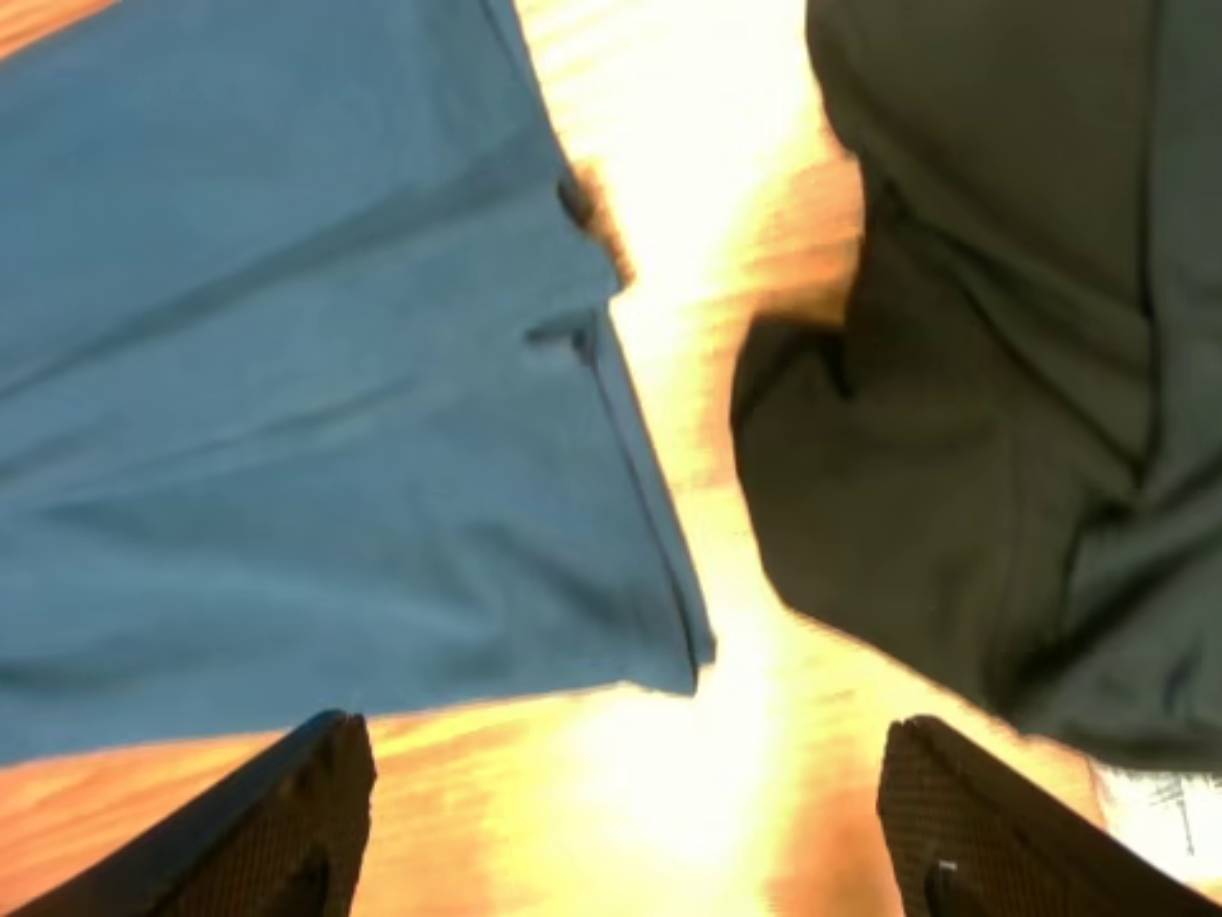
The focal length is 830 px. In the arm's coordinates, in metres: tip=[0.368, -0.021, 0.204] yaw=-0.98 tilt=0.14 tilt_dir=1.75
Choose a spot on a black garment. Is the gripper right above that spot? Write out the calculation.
Black garment: at (1116, 357)
Where the gripper would land: (707, 335)
Gap right in the picture ≈ 0.129 m
Gap up in the picture ≈ 0.002 m
Picture right, in the arm's axes = (cos(yaw), sin(yaw)) = (cos(-0.98), sin(-0.98)) = (0.557, -0.830)
Picture up, in the arm's axes = (-sin(yaw), cos(yaw)) = (0.830, 0.557)
Move = gap right × picture right + gap up × picture up = 0.129 × (0.557, -0.830) + 0.002 × (0.830, 0.557) = (0.074, -0.106) m
New position = tip + move = (0.368, -0.021) + (0.074, -0.106) = (0.442, -0.127) m
Length of the move = √(0.074² + (-0.106)²) = 0.129 m
Lined up (within 0.02 m)? 0.129 ≥ 0.02, so no
